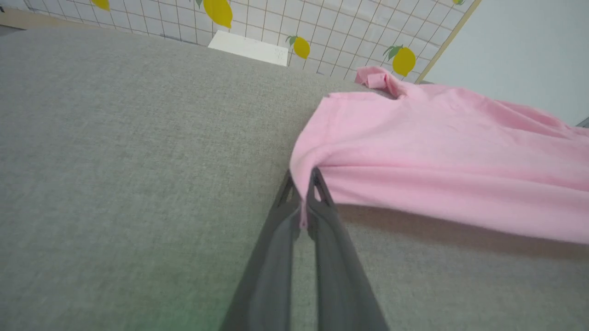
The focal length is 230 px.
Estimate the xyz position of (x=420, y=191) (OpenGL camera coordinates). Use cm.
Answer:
(8.1, -2.2, -14.2)

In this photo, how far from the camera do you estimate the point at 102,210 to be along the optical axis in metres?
0.114

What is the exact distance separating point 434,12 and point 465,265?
0.685 metres

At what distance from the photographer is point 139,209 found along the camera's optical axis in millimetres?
118

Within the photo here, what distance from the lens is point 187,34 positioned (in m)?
0.661

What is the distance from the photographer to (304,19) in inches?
24.38

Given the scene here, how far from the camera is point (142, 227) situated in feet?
0.372

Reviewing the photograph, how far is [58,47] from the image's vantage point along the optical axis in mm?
190

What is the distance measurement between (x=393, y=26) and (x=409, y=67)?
0.150 metres

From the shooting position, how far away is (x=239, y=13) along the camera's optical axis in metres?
0.611

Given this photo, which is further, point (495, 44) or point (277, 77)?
point (495, 44)

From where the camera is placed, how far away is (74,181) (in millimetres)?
119

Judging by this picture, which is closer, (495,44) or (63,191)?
(63,191)

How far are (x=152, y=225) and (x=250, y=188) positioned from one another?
0.178 feet

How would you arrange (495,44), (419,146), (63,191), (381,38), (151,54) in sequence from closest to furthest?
(63,191), (419,146), (151,54), (381,38), (495,44)

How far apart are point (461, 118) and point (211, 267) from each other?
0.805 ft

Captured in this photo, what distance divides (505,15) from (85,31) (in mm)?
1125

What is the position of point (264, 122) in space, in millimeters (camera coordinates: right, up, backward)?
(-21, 27, -177)

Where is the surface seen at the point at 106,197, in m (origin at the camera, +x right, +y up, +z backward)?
(-0.098, -0.021, -0.118)

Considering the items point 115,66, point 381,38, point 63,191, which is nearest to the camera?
point 63,191

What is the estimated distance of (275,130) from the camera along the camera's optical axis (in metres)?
0.174

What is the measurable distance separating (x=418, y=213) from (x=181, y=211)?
139 mm

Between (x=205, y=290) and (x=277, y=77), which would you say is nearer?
(x=205, y=290)
